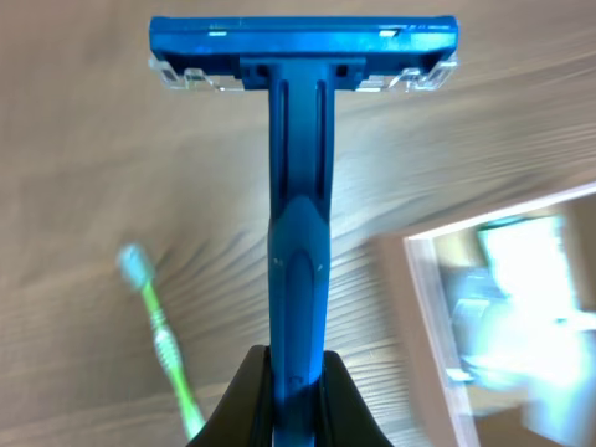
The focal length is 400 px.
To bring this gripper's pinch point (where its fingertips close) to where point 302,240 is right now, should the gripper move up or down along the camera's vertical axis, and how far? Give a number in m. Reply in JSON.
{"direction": "up", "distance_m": 0.031}

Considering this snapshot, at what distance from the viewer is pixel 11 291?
327 mm

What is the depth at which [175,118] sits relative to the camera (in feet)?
1.131

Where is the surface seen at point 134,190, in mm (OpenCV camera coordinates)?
(-139, -28, 339)

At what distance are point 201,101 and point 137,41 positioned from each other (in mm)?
75

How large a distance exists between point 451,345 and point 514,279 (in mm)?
84

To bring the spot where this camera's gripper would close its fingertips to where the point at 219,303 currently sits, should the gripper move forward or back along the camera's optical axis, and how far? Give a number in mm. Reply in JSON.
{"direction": "forward", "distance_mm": 249}

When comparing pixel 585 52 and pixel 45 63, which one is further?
pixel 585 52

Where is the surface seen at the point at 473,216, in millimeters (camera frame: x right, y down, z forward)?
(159, -6, 368)

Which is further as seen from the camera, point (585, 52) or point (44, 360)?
point (585, 52)

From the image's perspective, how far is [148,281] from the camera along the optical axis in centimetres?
33.8

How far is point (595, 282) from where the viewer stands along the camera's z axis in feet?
1.192

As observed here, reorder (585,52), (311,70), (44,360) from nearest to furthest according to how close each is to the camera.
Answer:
(311,70) < (44,360) < (585,52)

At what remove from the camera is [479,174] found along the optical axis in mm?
372

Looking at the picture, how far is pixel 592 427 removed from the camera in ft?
1.034

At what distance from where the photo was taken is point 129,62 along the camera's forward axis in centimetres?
34.2

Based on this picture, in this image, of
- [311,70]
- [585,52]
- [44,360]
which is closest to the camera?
[311,70]

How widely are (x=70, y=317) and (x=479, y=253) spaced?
361 mm

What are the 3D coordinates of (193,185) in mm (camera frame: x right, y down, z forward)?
(-90, -32, 345)

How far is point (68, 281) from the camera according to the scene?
33.2cm

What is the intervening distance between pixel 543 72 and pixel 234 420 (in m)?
0.436

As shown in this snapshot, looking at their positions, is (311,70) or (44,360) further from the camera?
(44,360)

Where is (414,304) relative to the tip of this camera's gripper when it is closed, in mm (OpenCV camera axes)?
(88, 26, 203)

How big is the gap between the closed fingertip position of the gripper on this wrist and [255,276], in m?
0.256

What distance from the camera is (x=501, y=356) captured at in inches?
14.48

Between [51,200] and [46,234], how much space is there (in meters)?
0.028
